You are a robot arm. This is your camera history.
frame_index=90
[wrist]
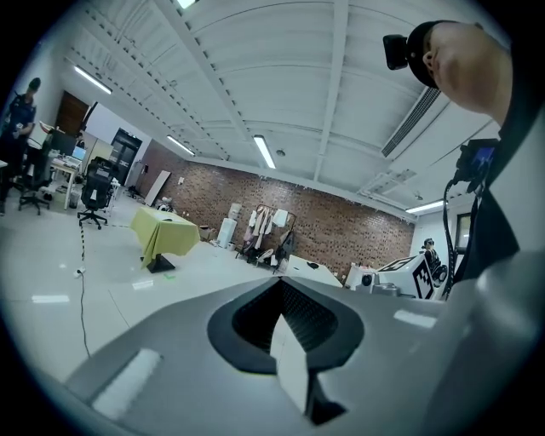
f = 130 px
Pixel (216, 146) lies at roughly 3.65m from the camera.
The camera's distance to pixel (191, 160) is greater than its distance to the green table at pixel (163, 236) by 3.45m.
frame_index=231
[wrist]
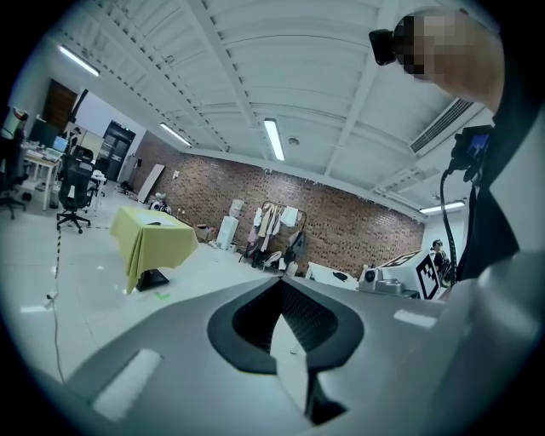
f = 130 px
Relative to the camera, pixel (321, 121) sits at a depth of 1.81m.
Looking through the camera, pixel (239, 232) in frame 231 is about 3.45m away.
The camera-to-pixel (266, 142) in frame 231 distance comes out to 3.00m.
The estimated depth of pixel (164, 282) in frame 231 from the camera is 1.13m.
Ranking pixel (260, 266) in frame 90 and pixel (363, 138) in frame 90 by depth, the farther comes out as pixel (260, 266) in frame 90.
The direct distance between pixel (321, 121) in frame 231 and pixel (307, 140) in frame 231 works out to 0.63m.
